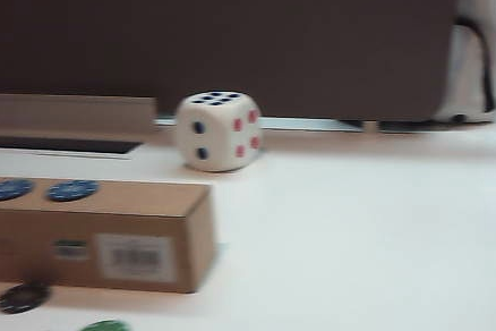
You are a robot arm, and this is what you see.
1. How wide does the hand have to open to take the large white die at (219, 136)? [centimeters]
about 10.5 cm
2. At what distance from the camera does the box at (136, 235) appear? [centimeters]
about 39.1 cm
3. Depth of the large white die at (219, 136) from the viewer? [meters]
about 0.610 m
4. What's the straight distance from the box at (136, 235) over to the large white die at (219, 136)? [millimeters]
about 249 mm
